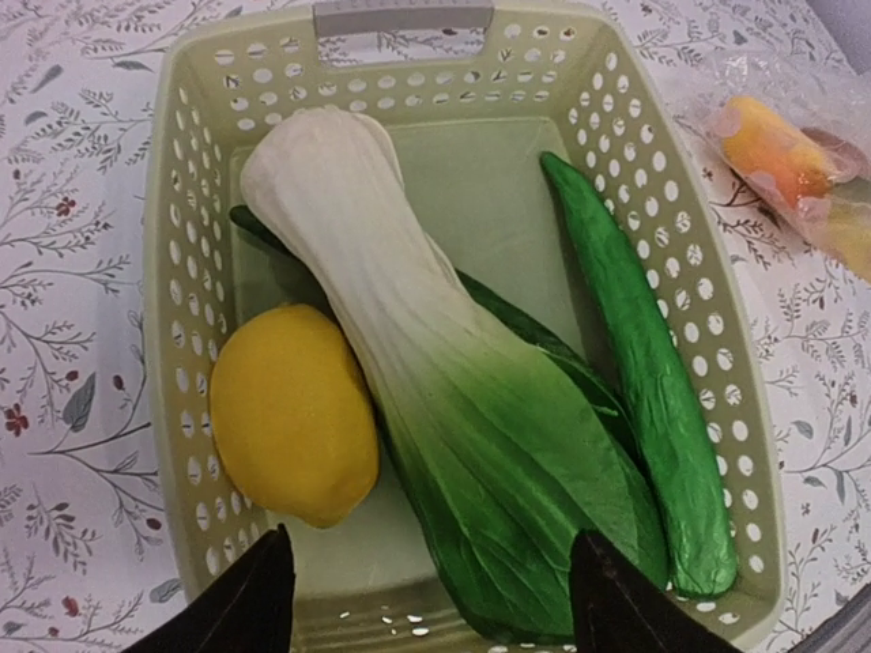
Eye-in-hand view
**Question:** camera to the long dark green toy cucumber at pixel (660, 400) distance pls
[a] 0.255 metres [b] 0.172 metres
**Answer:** [b] 0.172 metres

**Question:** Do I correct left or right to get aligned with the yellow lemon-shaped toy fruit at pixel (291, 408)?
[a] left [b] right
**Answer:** [a] left

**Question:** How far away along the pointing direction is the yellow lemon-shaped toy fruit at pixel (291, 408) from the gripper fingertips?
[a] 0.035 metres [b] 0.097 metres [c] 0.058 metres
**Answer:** [c] 0.058 metres

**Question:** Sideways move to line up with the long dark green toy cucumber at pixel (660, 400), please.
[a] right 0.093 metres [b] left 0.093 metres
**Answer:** [a] right 0.093 metres

